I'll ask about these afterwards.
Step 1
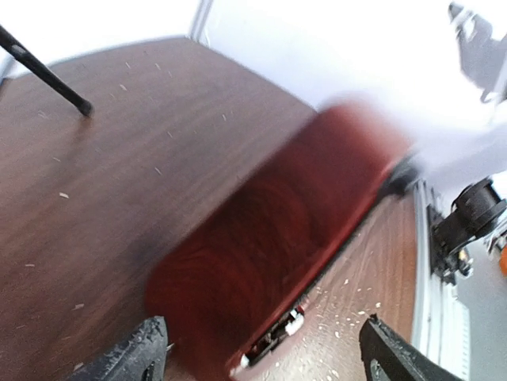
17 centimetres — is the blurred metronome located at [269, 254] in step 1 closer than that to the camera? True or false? True
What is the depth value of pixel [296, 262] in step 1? About 8.2 centimetres
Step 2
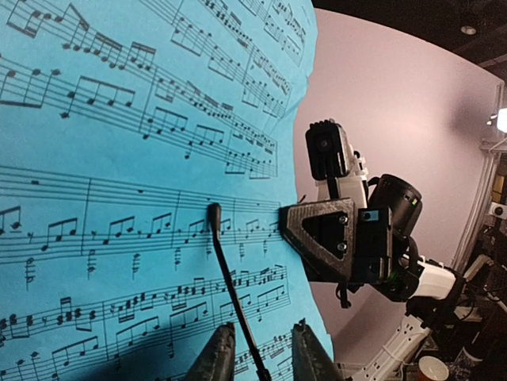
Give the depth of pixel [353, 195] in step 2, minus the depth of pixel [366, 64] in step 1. -29.2 centimetres
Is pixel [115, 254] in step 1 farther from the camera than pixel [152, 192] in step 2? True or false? True
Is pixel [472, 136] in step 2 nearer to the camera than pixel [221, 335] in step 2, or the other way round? Pixel [221, 335] in step 2
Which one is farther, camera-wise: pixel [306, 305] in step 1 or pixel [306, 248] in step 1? Pixel [306, 305] in step 1
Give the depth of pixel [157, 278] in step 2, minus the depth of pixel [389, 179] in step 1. 3.4 centimetres
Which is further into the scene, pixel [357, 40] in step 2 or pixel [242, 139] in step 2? Pixel [357, 40] in step 2
